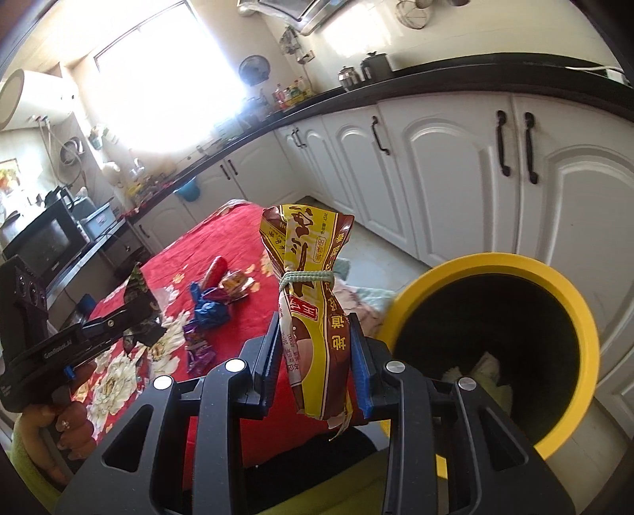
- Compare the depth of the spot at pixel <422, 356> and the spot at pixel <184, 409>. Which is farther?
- The spot at pixel <422, 356> sits farther back.
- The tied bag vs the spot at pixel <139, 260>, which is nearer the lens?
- The tied bag.
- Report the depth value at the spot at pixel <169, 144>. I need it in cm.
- The camera is 175.2 cm from the spot at pixel <169, 144>.
